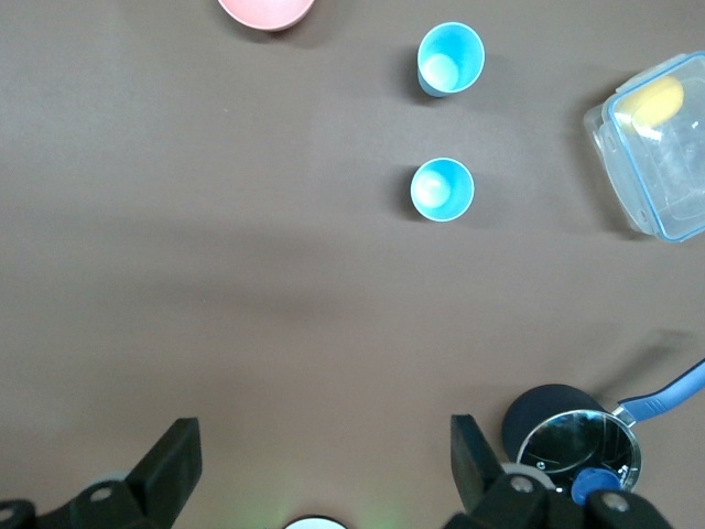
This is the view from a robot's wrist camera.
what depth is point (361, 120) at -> 58.6 cm.
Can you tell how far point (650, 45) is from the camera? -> 55.6 cm.
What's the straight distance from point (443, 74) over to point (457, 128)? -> 7.3 cm.
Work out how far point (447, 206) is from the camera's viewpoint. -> 58.7 cm.
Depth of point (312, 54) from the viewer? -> 57.1 cm.
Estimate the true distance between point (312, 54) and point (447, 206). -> 27.5 cm.
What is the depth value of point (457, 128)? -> 58.4 cm.
